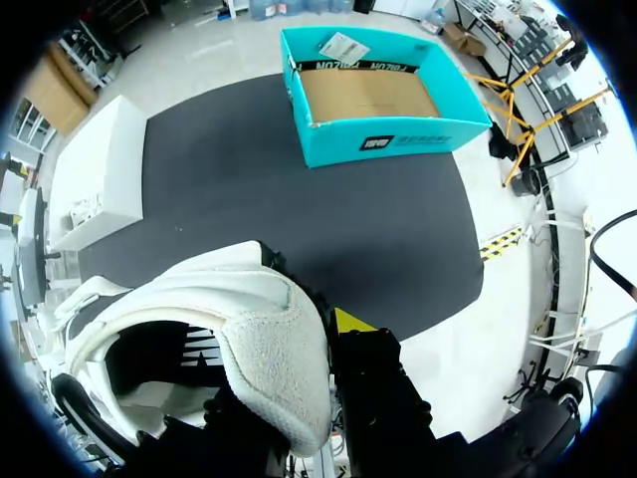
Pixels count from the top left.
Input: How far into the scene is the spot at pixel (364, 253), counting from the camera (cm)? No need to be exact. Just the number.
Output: 41
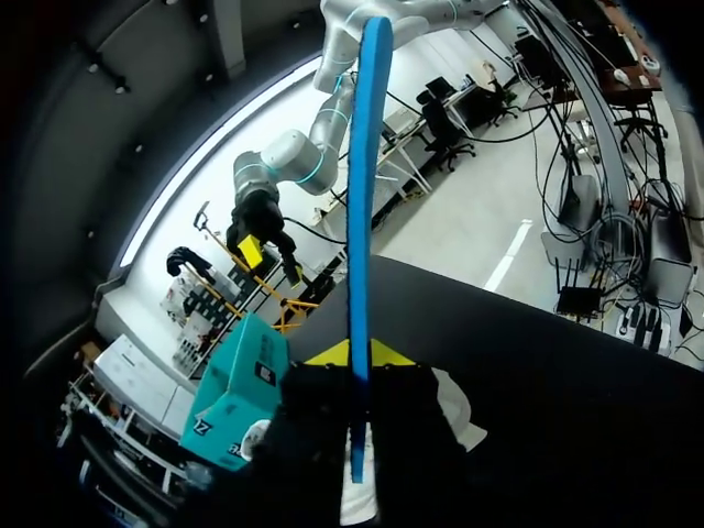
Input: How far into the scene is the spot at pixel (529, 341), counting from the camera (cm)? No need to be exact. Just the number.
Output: 20
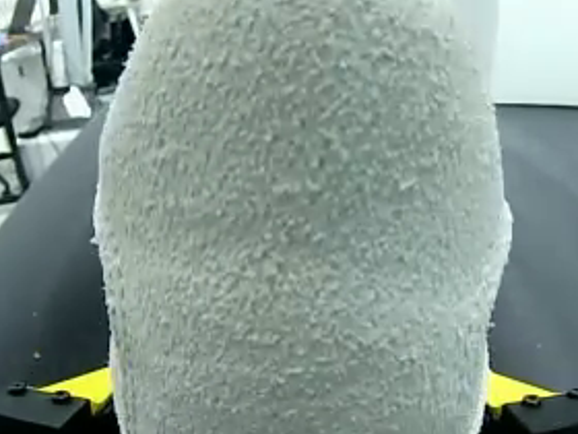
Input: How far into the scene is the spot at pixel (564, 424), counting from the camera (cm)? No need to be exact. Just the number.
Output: 6
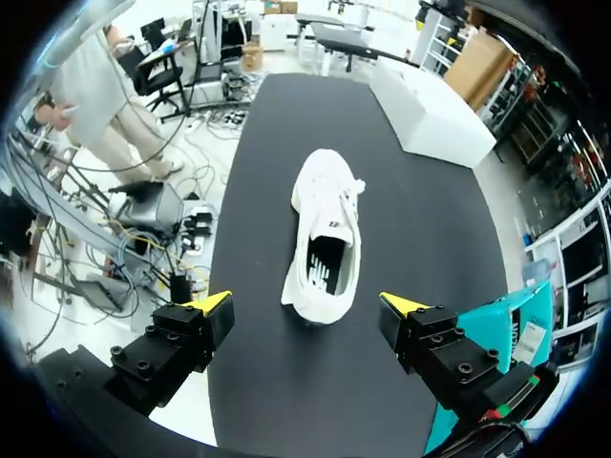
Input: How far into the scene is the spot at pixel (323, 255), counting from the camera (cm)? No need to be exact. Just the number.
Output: 28
